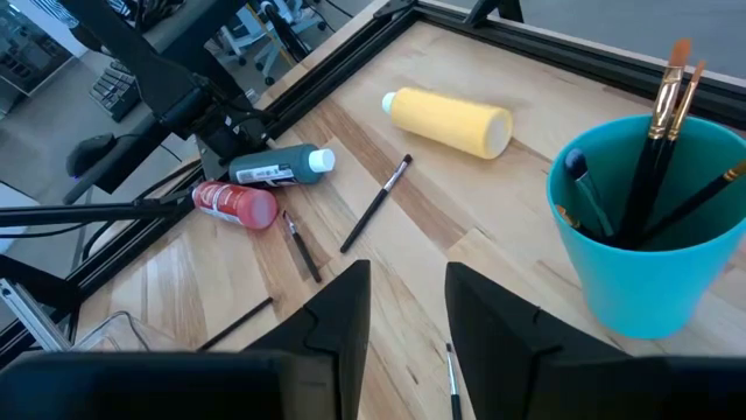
Question: Picture-wise, does getting the thin brush at pixel <720, 181> to the teal cup at pixel <646, 284> require moving it down or up?
Answer: Down.

Question: Does the teal cup at pixel <646, 284> have to be pushed rightward to align with the gripper, assuming the gripper remains in place? True or false?
Answer: False.

Question: Is the thin brush at pixel <720, 181> right or left of the gripper's fingertips from this viewpoint?
Answer: Right.

